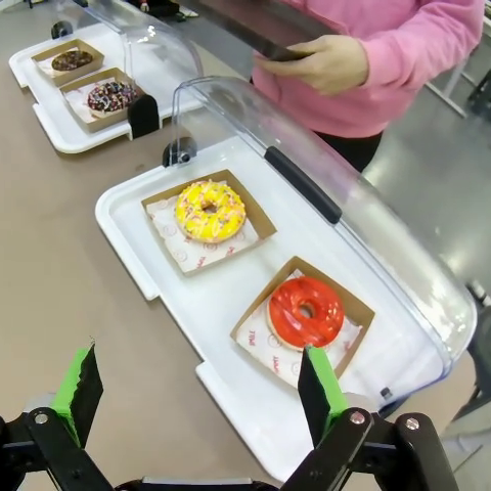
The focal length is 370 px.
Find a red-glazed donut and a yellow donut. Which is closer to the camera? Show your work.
Red-glazed donut: at (306, 309), depth ~ 43.8 cm
Yellow donut: at (210, 212), depth ~ 52.7 cm
Comparison: 43.8 < 52.7
Closer to the camera: red-glazed donut
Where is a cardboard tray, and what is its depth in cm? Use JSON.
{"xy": [62, 77], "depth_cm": 68.1}
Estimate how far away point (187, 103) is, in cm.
44.7
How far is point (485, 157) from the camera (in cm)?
205.9
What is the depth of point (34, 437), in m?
0.084
